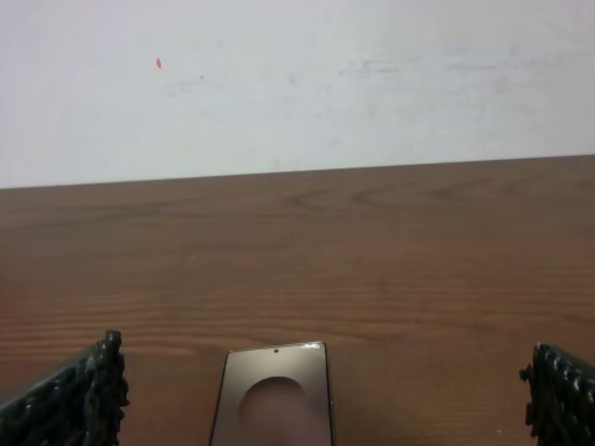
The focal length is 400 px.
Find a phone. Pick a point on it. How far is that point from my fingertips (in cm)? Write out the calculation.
Where the fingertips would meet: pixel (332, 365), depth ≈ 9.5 cm
Phone: pixel (274, 413), depth ≈ 27.0 cm
Forward = object depth - fingertip depth = 27.0 - 9.5 = 17.5 cm
Right of the fingertips ≈ -4.1 cm
Down from the fingertips ≈ 9.4 cm
Distance = √(forward² + right² + down²) = √(17.5² + (-4.1)² + 9.4²) = 20.3 cm
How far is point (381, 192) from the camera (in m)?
0.544
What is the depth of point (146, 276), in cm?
40.5
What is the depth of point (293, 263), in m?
0.416
